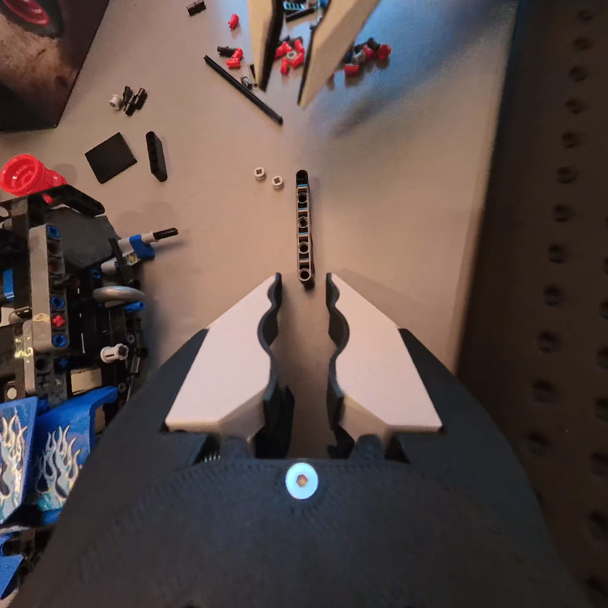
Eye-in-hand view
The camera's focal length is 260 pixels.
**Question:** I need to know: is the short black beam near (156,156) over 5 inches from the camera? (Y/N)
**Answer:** Y

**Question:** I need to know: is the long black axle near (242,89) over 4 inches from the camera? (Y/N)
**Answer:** Y

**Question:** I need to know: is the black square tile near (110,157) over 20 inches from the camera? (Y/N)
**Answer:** N

